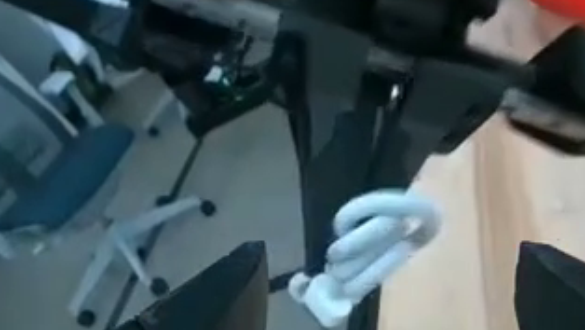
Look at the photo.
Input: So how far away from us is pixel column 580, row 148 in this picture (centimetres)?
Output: 22.5
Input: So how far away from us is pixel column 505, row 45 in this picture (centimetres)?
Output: 47.1
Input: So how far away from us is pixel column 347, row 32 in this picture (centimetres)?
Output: 19.1
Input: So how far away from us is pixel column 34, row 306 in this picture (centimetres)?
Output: 293.5
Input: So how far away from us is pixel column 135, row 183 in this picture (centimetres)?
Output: 334.4
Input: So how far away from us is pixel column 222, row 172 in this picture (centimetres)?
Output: 278.8
